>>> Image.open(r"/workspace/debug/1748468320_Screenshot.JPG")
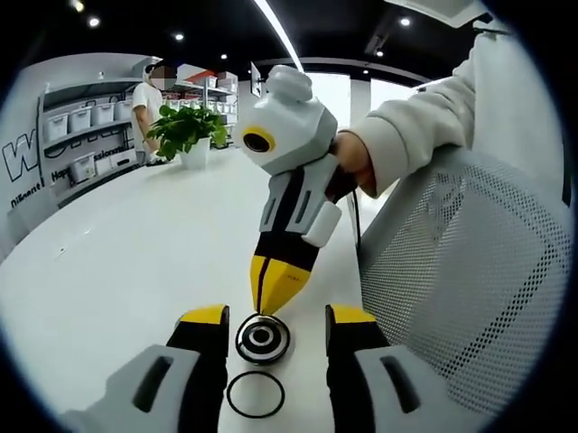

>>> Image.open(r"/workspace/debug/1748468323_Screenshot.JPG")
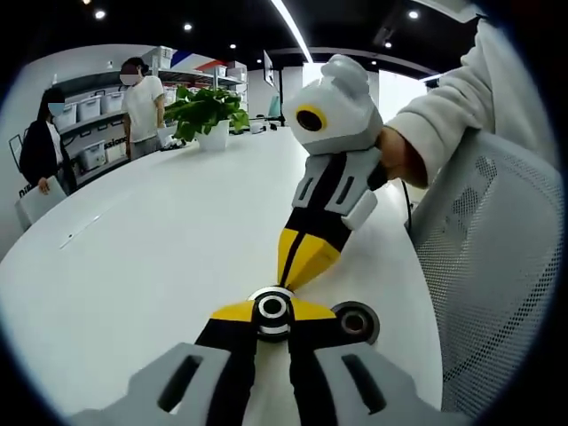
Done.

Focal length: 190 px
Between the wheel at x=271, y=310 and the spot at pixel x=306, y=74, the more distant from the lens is the spot at pixel x=306, y=74.
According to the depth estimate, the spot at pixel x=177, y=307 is 134 millimeters from the camera.
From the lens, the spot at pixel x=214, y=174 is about 436 millimeters away.
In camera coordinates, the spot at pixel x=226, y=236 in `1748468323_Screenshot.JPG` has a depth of 225 millimeters.
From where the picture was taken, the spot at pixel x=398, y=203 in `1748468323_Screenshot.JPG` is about 297 millimeters away.
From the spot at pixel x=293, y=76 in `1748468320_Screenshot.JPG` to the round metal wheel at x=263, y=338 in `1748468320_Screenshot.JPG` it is 206 millimeters.
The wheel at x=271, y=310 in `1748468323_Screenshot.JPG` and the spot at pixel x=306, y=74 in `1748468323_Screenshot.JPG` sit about 5882 millimeters from each other.
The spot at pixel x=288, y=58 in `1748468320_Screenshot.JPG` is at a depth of 3535 millimeters.
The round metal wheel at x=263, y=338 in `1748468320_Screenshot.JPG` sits 131 millimeters from the camera.
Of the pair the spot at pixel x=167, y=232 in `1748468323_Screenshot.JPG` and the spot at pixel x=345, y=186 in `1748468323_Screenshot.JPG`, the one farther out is the spot at pixel x=167, y=232 in `1748468323_Screenshot.JPG`.
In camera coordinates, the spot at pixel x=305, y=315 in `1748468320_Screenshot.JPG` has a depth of 171 millimeters.
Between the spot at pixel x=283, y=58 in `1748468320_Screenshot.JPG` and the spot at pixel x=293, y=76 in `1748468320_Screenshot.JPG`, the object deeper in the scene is the spot at pixel x=283, y=58 in `1748468320_Screenshot.JPG`.
